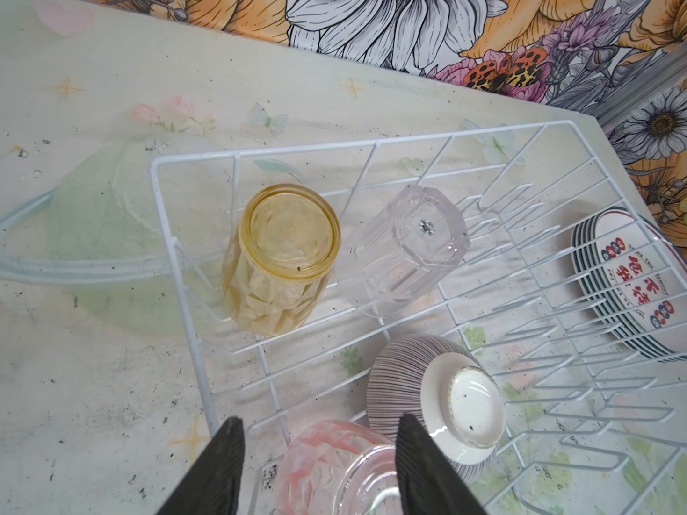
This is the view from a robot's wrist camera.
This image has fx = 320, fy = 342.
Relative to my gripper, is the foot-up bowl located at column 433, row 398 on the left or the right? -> right
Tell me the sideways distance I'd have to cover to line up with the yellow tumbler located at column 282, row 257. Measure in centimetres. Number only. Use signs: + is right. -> -2.1
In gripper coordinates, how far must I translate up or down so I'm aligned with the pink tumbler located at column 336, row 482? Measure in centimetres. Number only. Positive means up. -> -7.1
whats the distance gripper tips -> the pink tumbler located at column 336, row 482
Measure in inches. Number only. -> 3.0
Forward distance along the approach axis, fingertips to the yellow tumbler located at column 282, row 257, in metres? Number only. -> 0.103
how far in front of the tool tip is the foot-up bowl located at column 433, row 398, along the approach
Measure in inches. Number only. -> 3.7
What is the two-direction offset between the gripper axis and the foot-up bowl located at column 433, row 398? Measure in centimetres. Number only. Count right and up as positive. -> [8.1, -9.7]
